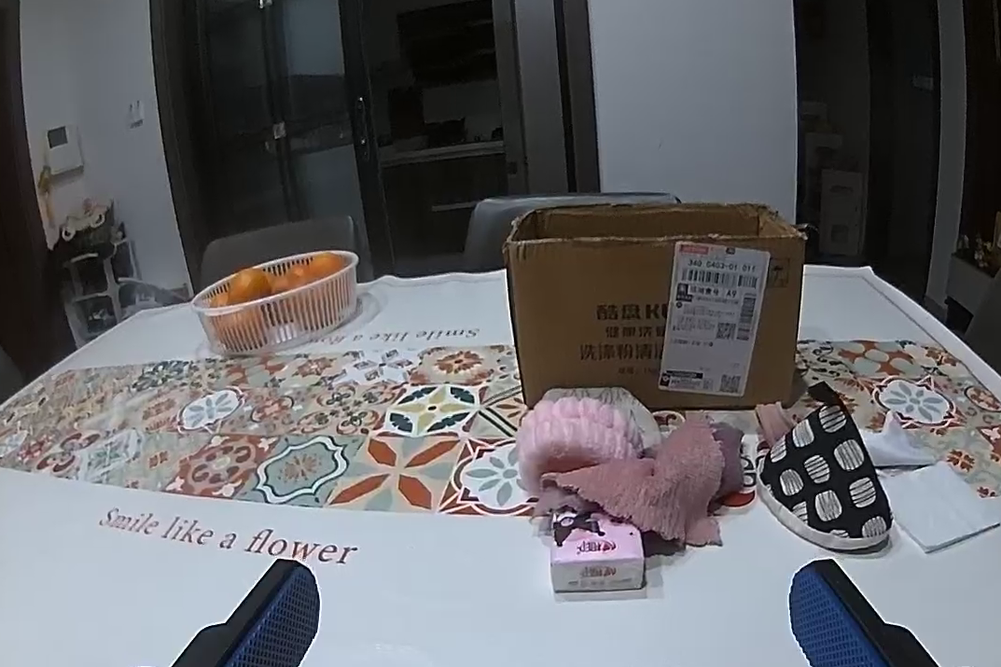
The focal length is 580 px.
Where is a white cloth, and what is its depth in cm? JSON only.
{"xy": [936, 506], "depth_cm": 33.6}
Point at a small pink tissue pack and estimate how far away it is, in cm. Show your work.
Location: (594, 551)
Endpoints: (549, 550), (643, 550)
Size in pixels = 643 − 549 = 94 px
Physical size ≈ 5.2 cm
Depth = focal length × physical size / size in pixels = 580 × 5.2 / 94 = 32.1 cm
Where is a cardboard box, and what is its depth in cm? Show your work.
Location: (594, 290)
Endpoints: (510, 306), (799, 306)
Size in pixels = 799 − 510 = 289 px
Physical size ≈ 23.2 cm
Depth = focal length × physical size / size in pixels = 580 × 23.2 / 289 = 46.6 cm
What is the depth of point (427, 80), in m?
3.38
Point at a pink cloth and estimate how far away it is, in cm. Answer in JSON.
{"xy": [666, 493], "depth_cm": 33.1}
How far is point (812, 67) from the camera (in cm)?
329.8
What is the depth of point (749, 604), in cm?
29.7
